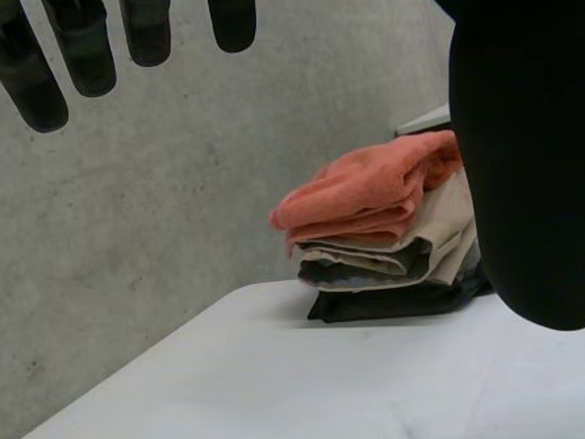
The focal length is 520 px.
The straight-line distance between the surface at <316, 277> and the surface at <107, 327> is 13.8 in.
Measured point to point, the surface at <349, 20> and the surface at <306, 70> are 14.4 in apart.
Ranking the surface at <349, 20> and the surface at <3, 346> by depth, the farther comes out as the surface at <349, 20>.
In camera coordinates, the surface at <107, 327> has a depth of 30.2 in.
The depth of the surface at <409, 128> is 72.4 in.
